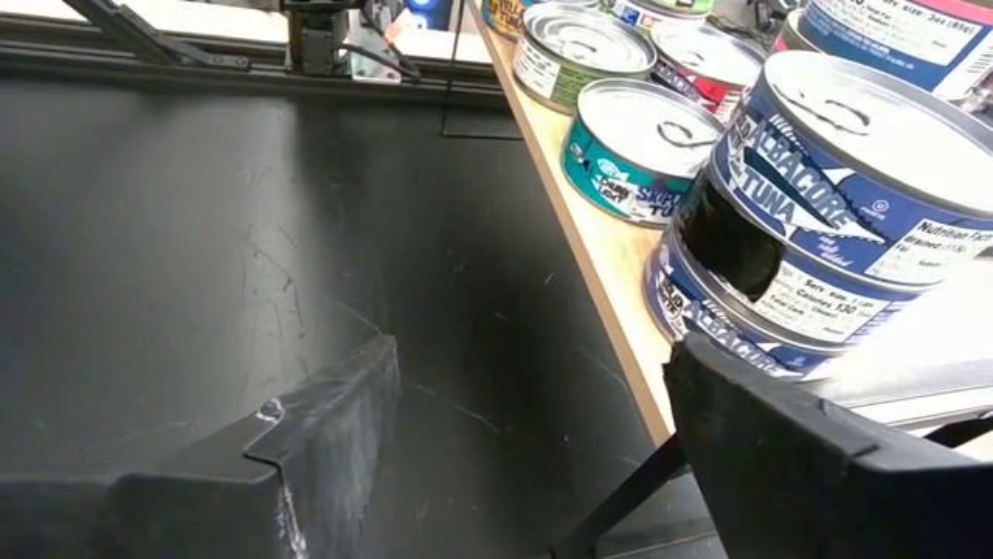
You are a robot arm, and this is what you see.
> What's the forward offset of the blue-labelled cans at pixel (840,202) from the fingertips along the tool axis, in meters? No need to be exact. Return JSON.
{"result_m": 0.04}
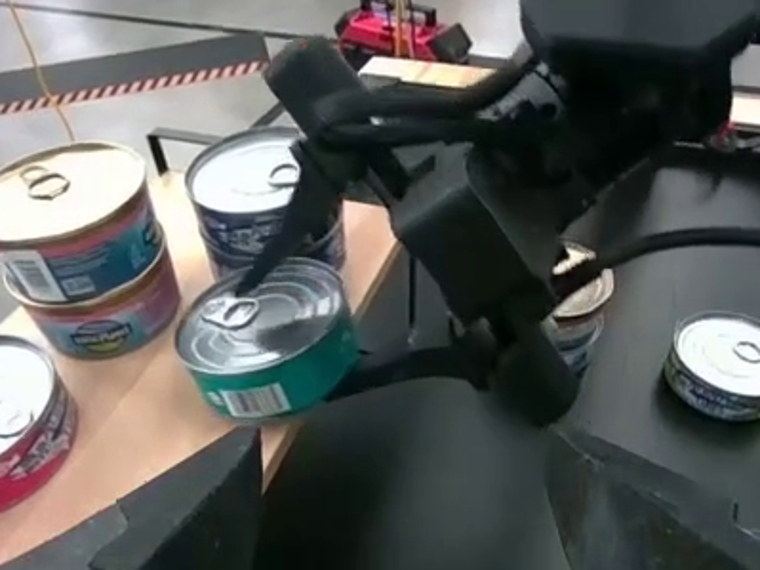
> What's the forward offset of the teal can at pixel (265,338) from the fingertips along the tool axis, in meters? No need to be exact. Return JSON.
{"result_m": 0.17}
